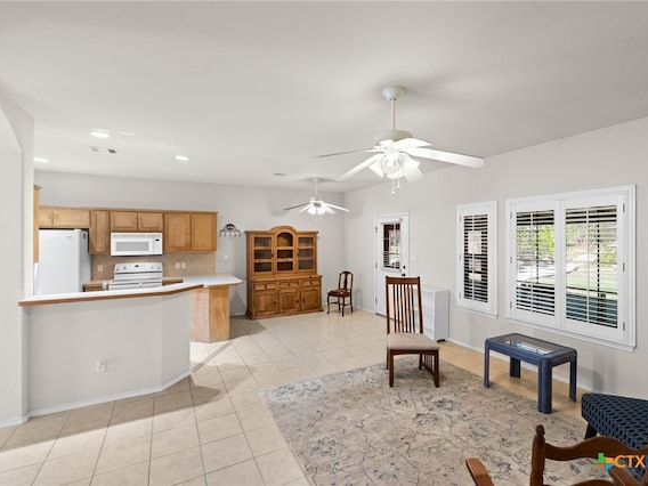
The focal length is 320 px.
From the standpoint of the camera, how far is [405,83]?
2.40 metres

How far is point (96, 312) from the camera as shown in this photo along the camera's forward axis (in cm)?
319

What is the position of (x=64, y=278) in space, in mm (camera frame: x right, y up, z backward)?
(-3926, -543, -4913)

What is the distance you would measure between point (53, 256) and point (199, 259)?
7.31ft

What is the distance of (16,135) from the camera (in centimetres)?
275

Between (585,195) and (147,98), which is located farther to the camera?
(585,195)

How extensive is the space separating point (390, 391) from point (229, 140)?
3344mm

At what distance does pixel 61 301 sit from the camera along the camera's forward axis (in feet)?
9.80

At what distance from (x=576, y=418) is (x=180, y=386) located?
12.9 ft

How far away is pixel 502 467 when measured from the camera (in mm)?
2297

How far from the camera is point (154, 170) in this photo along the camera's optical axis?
5361 millimetres

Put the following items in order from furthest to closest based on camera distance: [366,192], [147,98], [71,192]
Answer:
[366,192] > [71,192] > [147,98]

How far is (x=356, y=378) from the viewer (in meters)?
3.73

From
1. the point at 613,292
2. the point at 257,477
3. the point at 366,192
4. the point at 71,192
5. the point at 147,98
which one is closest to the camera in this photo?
the point at 257,477

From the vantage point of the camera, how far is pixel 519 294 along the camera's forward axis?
408 centimetres

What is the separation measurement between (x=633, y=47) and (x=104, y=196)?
7.05 m

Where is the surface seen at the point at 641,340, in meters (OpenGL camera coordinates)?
(3.02, -0.93, -3.04)

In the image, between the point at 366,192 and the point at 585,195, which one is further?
the point at 366,192

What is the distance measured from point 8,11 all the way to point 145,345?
2.85 metres

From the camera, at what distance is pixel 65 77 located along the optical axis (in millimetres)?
2346

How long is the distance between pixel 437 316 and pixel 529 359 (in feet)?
6.21

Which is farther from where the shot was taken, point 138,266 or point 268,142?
point 138,266

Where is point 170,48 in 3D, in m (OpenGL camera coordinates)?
(-0.94, 1.19, -1.98)
